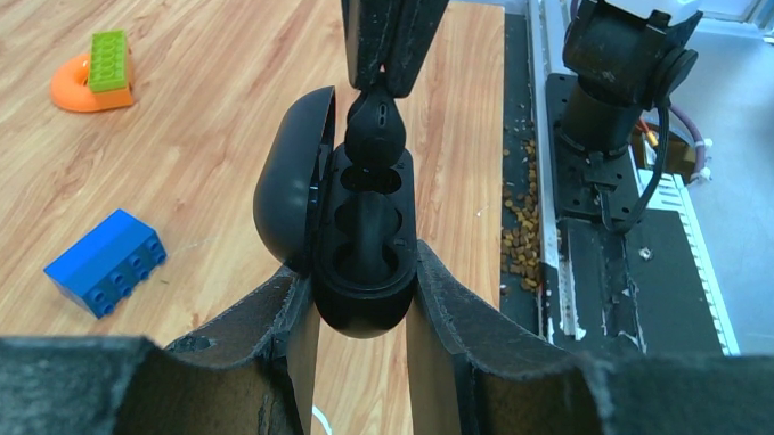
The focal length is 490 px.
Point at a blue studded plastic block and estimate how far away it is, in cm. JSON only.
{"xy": [97, 271], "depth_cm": 32.4}
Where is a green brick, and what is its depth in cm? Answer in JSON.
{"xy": [107, 54], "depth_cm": 49.4}
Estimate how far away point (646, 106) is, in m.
0.386
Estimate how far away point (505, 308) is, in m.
0.372
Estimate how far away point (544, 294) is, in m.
0.368
